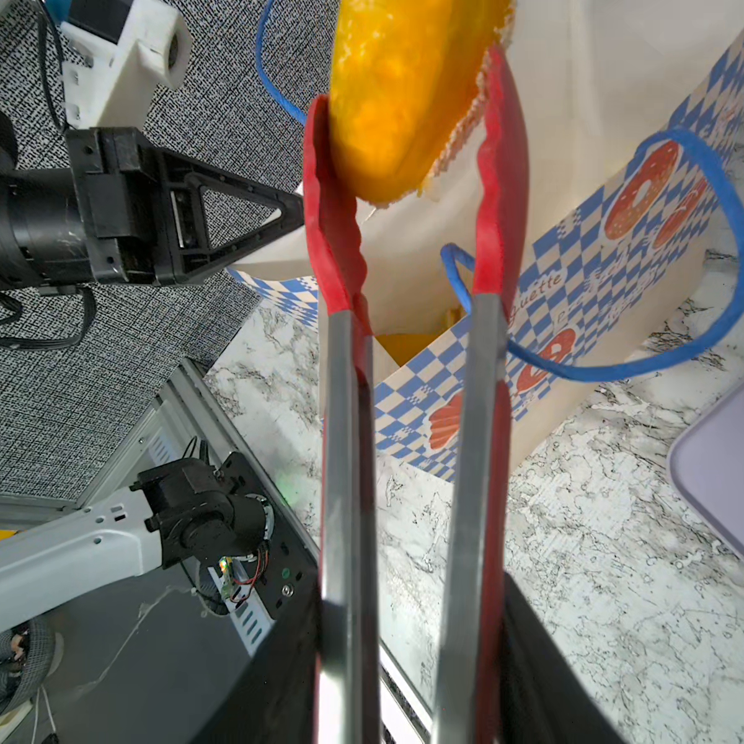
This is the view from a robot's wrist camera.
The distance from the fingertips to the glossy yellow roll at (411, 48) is 12 centimetres.
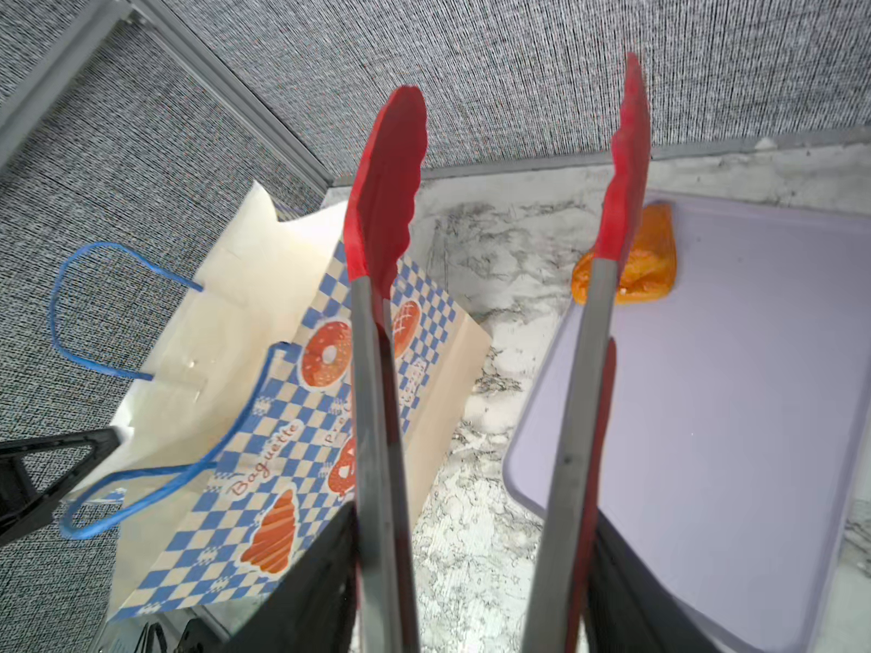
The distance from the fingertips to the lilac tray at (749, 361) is 38 centimetres.
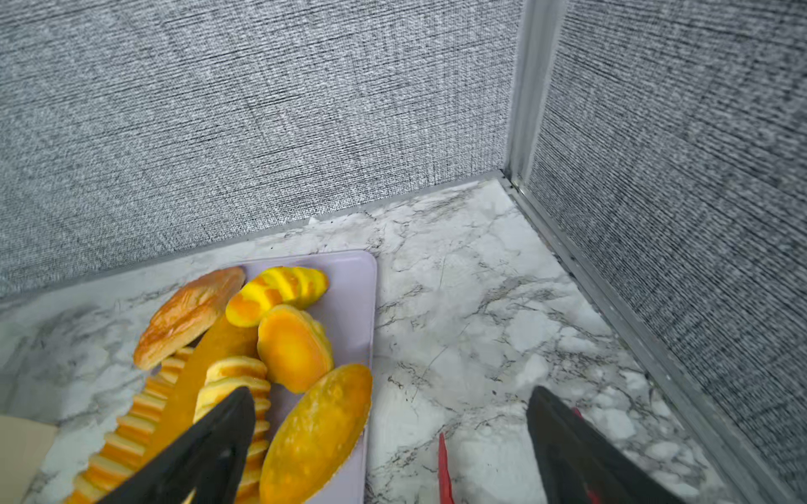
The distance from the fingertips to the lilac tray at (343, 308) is 27 centimetres.
